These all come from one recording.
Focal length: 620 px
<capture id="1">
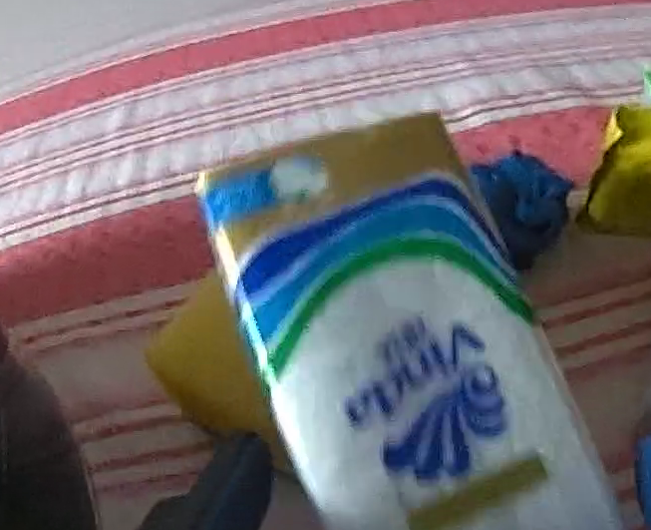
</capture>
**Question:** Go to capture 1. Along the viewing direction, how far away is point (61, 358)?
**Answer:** 180 mm

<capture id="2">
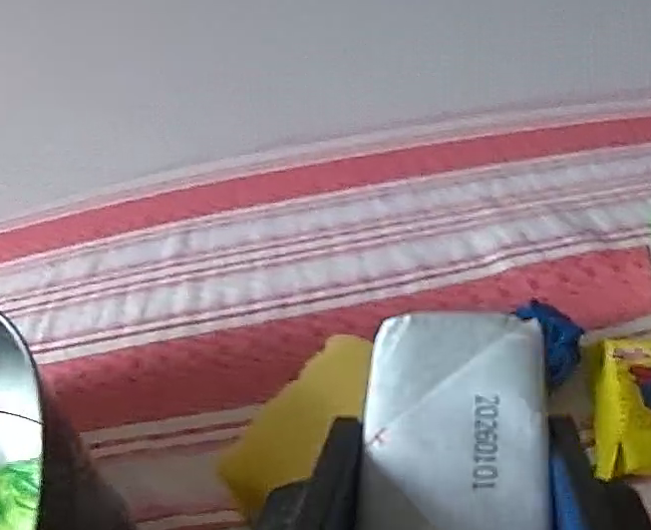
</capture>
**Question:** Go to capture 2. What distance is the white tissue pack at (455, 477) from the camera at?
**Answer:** 94 mm

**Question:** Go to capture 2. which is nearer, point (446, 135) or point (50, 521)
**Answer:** point (50, 521)

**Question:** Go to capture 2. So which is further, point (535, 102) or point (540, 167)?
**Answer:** point (535, 102)

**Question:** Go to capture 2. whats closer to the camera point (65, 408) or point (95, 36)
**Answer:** point (65, 408)

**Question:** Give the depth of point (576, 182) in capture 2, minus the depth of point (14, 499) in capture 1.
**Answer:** 224 mm

